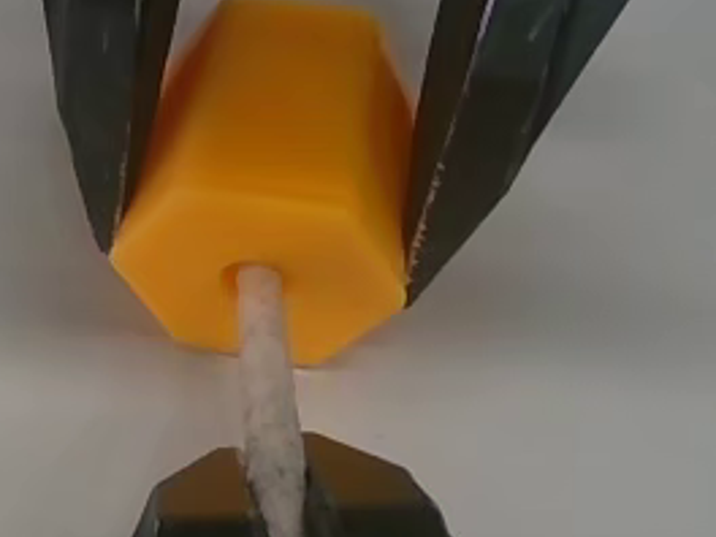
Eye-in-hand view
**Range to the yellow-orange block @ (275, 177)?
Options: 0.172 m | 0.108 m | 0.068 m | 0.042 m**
0.108 m

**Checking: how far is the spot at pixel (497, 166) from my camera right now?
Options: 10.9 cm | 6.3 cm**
10.9 cm

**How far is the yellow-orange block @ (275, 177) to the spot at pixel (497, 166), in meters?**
0.022 m.

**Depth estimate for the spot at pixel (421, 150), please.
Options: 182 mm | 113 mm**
113 mm

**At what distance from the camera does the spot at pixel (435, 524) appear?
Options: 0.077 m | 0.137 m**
0.077 m

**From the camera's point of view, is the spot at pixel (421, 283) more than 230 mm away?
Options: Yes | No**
No

